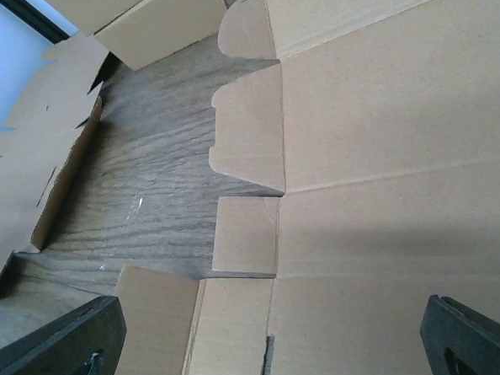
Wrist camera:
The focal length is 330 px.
**Along the approach vector, what's the offset from the TCP to the box @ <391, 123>? Answer in a sentence.**
Moving straight along its axis, the tool tip reaches the level of the box @ <391, 123> after 12.0 cm.

**how to center the jaws on the box @ <391, 123>? left or right, up or down, how much
Answer in a sentence.**
To point right at the box @ <391, 123>, I need to shift 6.9 cm to the right and 3.1 cm up.

